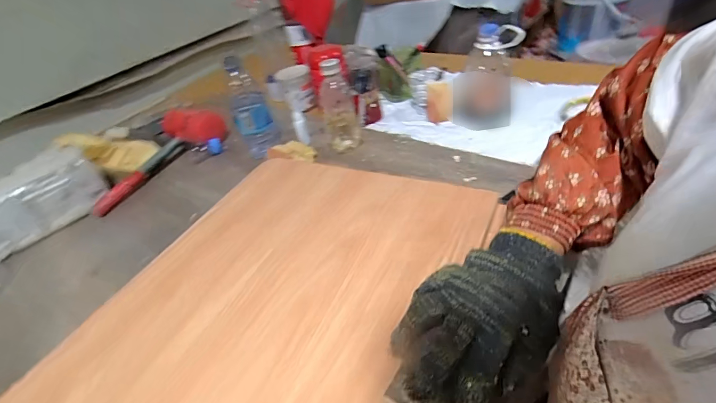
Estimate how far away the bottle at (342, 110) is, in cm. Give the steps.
Edges: (323, 60), (351, 149)
Physical span ≈ 16.9 cm
Apparent span = √((351 − 323)² + (149 − 60)²) = 93 px
Focal length ≈ 360 px
Distance from the camera = focal length × physical span ÷ apparent span = 360 × 16.9 ÷ 93 = 65.4 cm
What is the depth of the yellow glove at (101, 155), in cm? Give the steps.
Edges: (54, 141), (157, 152)
Physical span ≈ 21.4 cm
Apparent span = √((157 − 54)² + (152 − 141)²) = 104 px
Distance from the camera = focal length × physical span ÷ apparent span = 360 × 21.4 ÷ 104 = 74.1 cm
